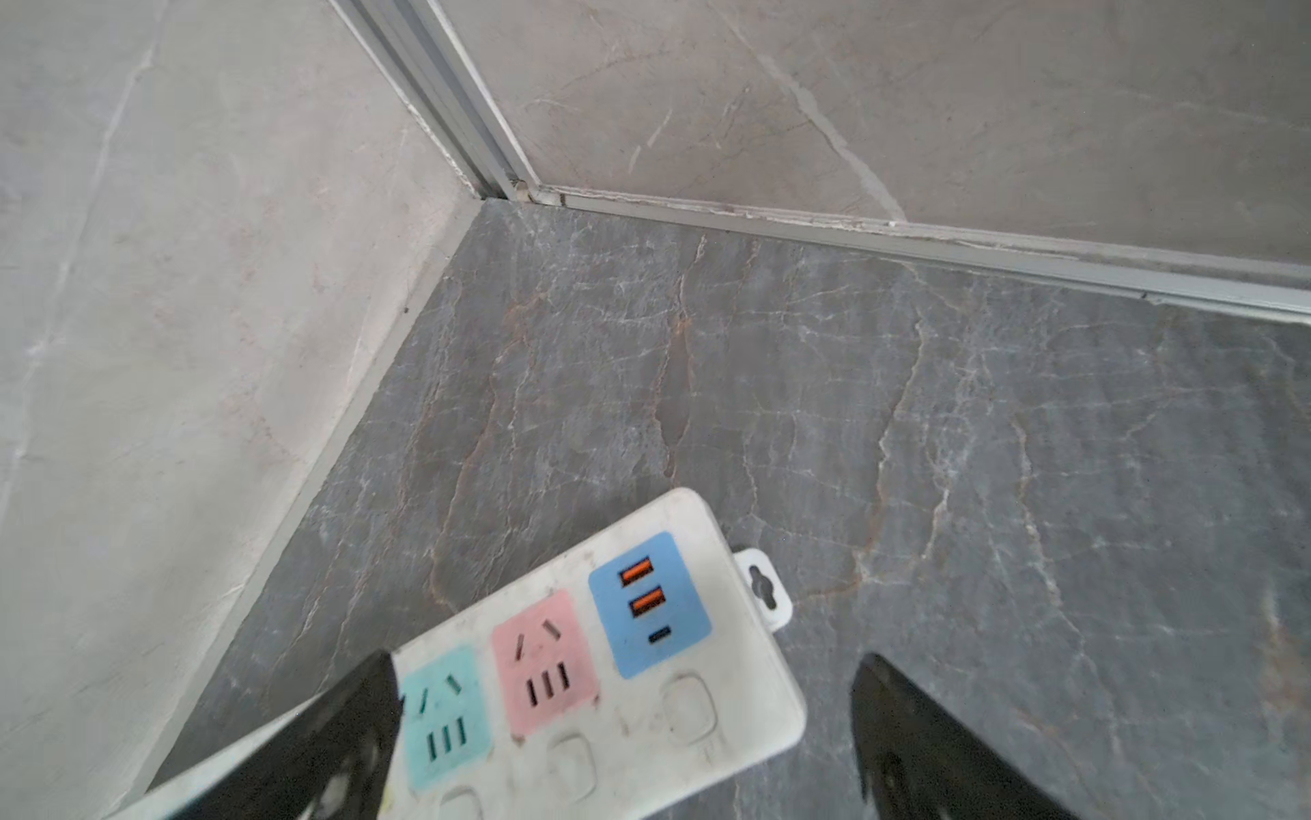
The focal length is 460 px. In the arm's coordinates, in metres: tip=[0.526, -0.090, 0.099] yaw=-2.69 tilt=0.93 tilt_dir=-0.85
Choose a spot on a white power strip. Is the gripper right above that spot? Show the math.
White power strip: pixel (603, 690)
Spot straight below the gripper: (695, 658)
Error right in the image ≈ -0.032 m
Error up in the image ≈ -0.009 m
Image right, in the arm's axes = (cos(yaw), sin(yaw)) = (cos(-2.69), sin(-2.69)) = (-0.900, -0.436)
Image up, in the arm's axes = (-sin(yaw), cos(yaw)) = (0.436, -0.900)
Move = error right × image right + error up × image up = -0.032 × (-0.900, -0.436) + (-0.009) × (0.436, -0.900) = (0.025, 0.022) m
Target = tip + move = (0.526, -0.090) + (0.025, 0.022) = (0.551, -0.068) m
Length of the move = √(0.025² + 0.022²) = 0.033 m
Lined up (within 0.02 m)? 0.033 ≥ 0.02, so no
